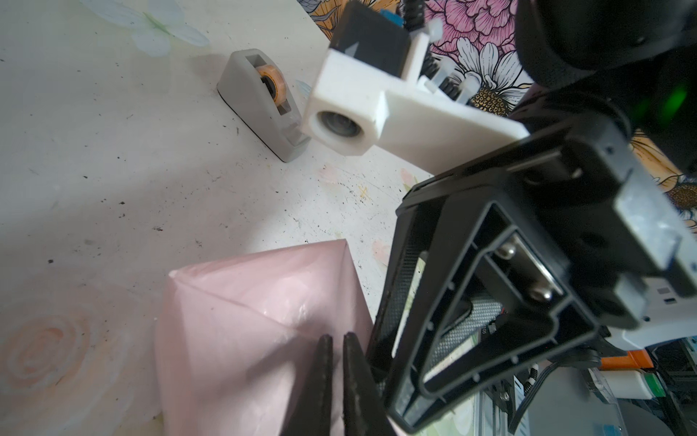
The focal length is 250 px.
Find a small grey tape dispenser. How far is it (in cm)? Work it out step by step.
Pixel: (260, 102)
Edge pixels: (245, 123), (287, 84)
Span in the image = √((287 − 245)² + (123 − 84)²) = 57 px
Physical span ≈ 6.5 cm
Distance = focal length × physical span ÷ span in the image = 250 × 6.5 ÷ 57 = 28.5 cm
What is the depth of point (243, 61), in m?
0.27
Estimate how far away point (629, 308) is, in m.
0.08
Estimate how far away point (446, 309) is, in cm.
8.8
